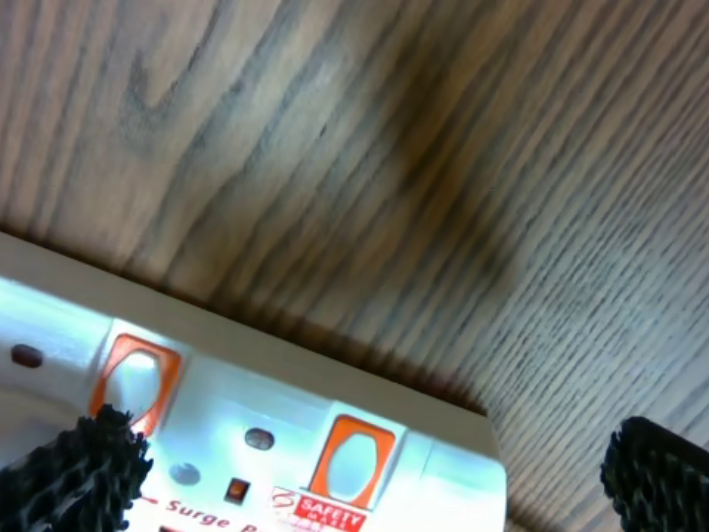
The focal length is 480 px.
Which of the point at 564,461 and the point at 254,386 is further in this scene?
the point at 564,461

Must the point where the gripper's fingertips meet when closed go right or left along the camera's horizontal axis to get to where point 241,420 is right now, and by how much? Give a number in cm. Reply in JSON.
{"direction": "left", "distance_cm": 3.2}

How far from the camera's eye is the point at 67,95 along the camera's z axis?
113mm

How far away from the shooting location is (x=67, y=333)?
109 mm

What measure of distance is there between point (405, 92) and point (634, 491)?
0.303 feet

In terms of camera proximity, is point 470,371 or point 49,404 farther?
point 470,371

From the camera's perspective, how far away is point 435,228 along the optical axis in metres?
0.12

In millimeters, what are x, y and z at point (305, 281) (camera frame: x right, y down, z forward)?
(-13, 4, 125)

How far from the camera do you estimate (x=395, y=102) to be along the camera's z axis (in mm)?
108

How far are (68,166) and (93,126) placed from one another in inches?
0.48

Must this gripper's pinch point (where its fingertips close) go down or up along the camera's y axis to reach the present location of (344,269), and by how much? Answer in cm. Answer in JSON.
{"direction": "up", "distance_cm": 3.4}

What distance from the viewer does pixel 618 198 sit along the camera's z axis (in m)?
0.11

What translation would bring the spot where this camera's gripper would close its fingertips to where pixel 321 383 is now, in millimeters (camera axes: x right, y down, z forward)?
(-14, -6, 23)

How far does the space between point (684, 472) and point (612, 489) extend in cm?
2.6

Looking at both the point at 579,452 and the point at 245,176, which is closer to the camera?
the point at 245,176

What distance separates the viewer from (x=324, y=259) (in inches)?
4.82

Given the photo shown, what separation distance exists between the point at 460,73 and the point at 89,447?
0.337 feet

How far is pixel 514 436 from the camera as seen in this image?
0.453 feet

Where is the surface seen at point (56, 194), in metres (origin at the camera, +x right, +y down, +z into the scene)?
(-0.073, -0.018, 0.122)

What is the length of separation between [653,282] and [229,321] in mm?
110

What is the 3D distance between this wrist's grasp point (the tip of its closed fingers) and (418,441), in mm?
24

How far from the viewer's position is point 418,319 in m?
0.13

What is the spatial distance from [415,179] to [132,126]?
0.07 m

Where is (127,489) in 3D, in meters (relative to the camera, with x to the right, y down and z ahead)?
(-0.045, 0.045, 0.099)

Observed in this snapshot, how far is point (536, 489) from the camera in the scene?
0.14m
